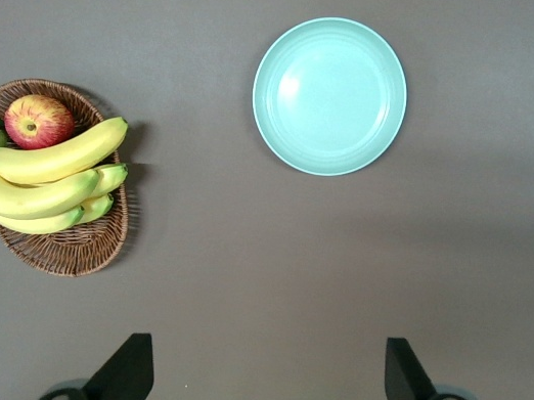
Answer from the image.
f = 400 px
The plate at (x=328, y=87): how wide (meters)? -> 0.199
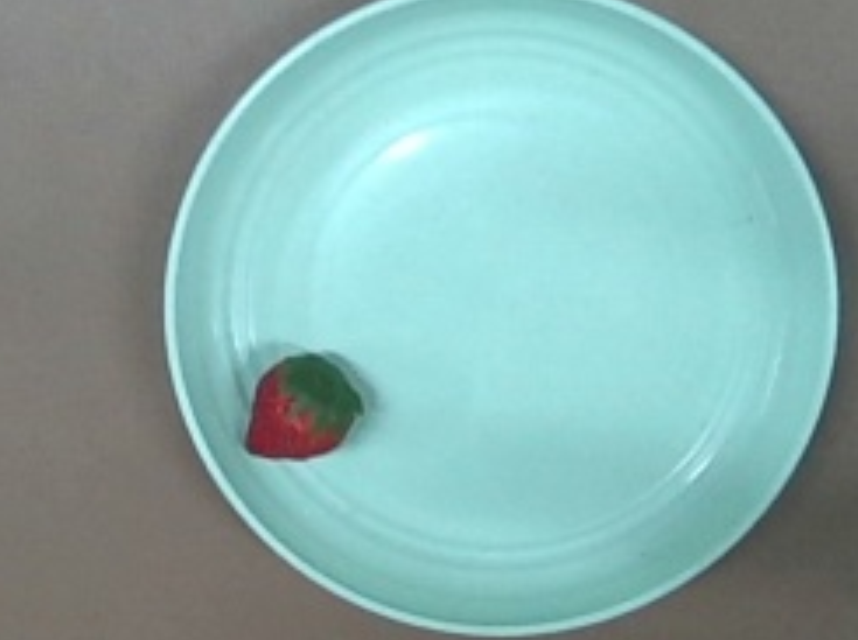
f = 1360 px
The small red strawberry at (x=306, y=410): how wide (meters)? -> 0.033
